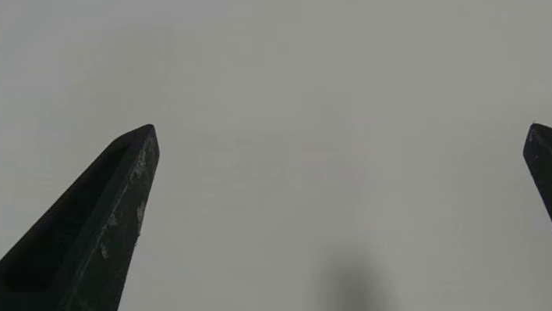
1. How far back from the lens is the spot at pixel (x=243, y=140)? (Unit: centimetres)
27 centimeters.
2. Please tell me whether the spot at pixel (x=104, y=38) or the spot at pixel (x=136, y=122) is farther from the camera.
The spot at pixel (x=104, y=38).
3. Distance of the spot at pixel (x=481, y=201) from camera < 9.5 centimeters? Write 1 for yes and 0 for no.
0
